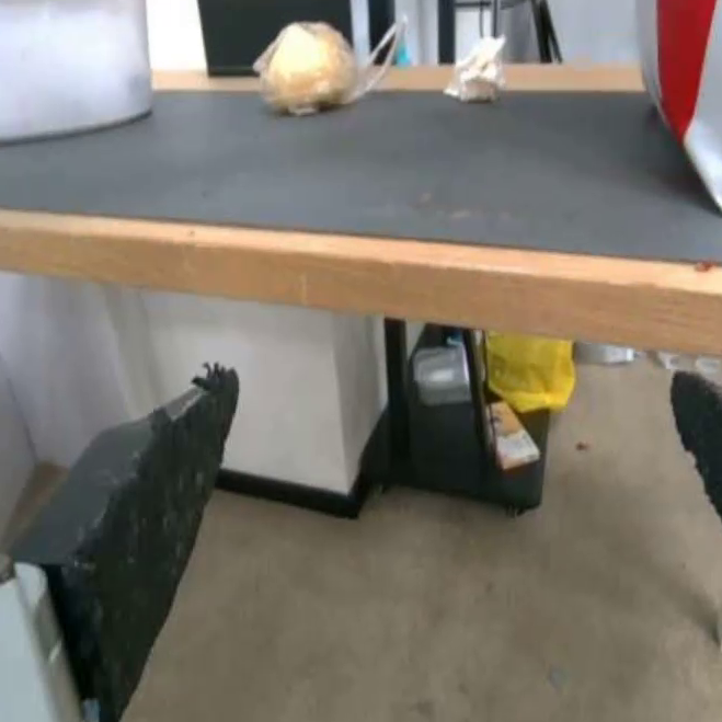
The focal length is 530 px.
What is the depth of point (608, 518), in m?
1.228
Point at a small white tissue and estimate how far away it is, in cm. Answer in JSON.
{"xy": [477, 81], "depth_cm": 52.1}
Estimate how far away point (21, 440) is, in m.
1.363
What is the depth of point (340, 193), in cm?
32.2
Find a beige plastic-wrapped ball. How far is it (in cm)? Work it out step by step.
Position in the image: (308, 70)
Endpoints: (261, 79), (352, 53)
Size in pixels = sqrt((352 - 261)^2 + (79 - 53)^2) = 95 px
True size ≈ 9.2 cm
Distance from the camera = focal length * true size / size in pixels = 530 * 9.2 / 95 = 51.3 cm
